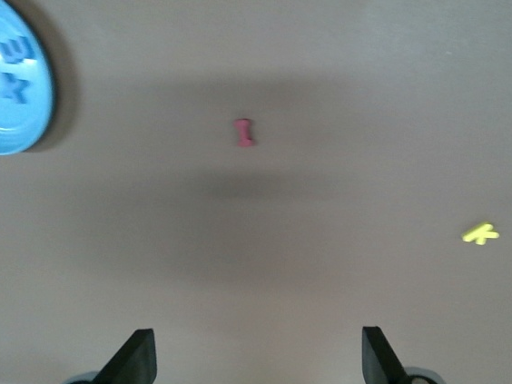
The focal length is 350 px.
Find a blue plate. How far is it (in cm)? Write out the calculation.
Location: (41, 94)
Edge pixels: (22, 18), (22, 151)
Size in the image = 151 - 18 = 133 px
Real size ≈ 15.4 cm
Distance = focal length × real size / size in the image = 350 × 15.4 / 133 = 40.5 cm
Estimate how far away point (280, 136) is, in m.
0.412
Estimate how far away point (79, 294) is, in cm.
55.4
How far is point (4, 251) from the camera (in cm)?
54.5
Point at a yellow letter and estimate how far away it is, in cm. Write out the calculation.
Location: (480, 233)
Edge pixels: (467, 242), (492, 229)
Size in the image = √((492 - 467)² + (242 - 229)²) = 28 px
Real size ≈ 3.2 cm
Distance = focal length × real size / size in the image = 350 × 3.2 / 28 = 40.0 cm
